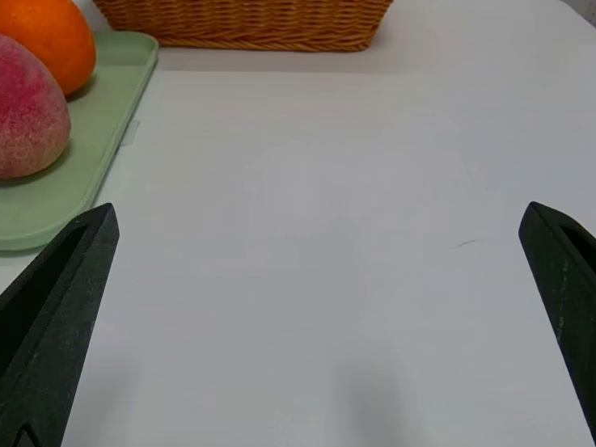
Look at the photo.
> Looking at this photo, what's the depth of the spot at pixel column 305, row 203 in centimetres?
29.6 cm
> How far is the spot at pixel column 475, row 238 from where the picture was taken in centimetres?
27.8 cm
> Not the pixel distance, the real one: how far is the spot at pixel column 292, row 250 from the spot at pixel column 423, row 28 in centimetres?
34.8 cm
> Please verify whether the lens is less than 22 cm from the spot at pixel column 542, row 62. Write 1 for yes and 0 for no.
0
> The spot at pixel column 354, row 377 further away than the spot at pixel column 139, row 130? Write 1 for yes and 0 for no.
0
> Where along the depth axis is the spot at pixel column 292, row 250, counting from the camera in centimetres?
26.5 cm
